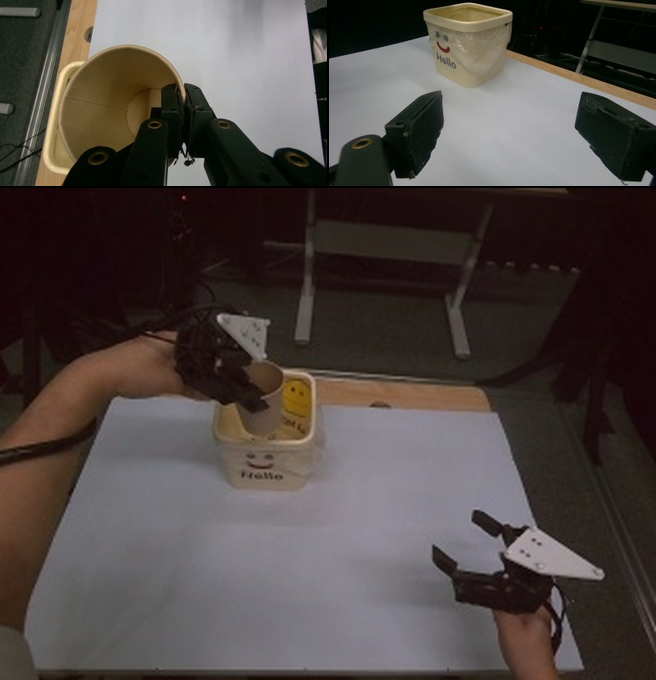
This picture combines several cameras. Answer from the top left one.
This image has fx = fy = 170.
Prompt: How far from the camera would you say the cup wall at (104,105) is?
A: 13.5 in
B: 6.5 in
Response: B

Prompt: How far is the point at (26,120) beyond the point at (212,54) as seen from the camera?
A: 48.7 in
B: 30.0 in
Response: B

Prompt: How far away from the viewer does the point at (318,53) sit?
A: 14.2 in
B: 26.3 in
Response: A

